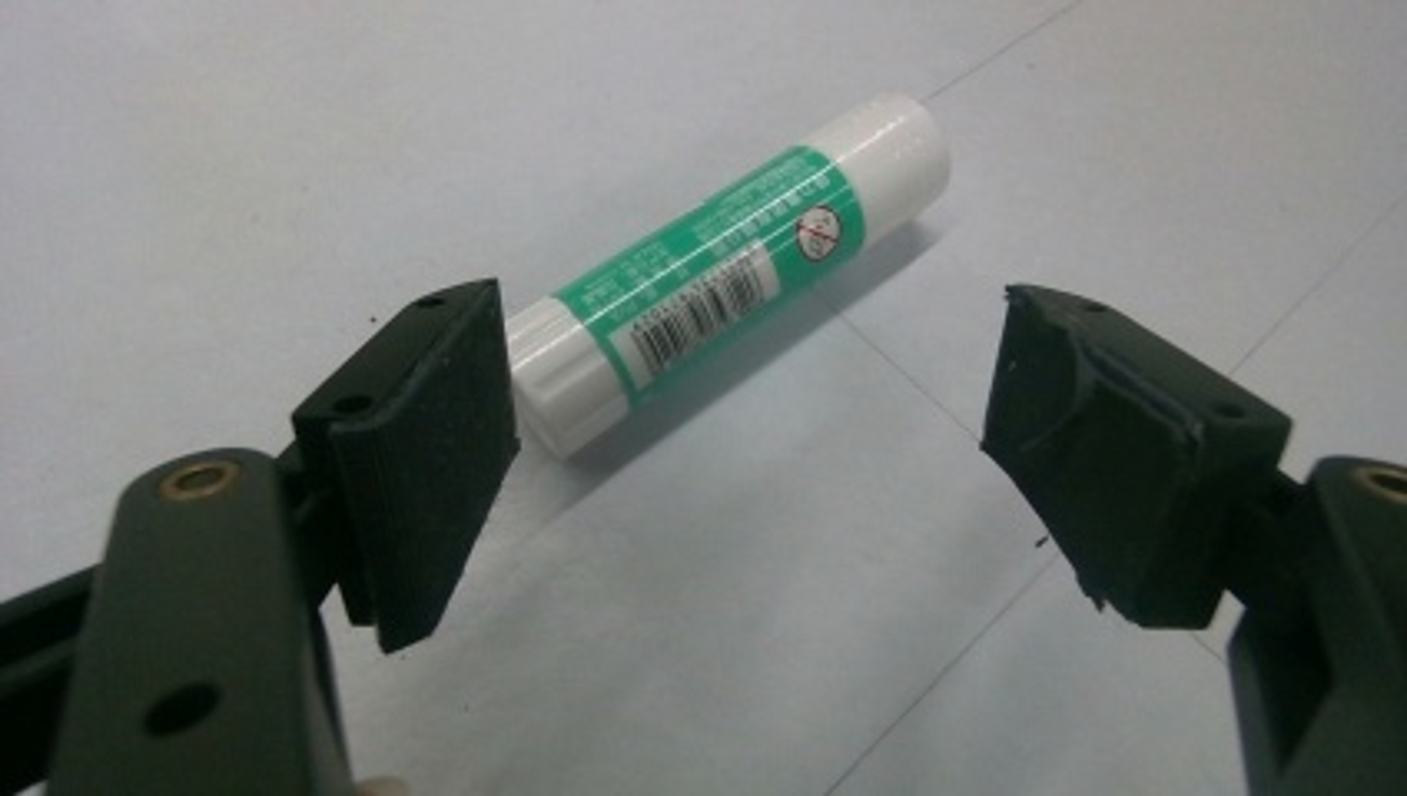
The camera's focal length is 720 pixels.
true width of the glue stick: 2.2 cm
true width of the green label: 2.2 cm
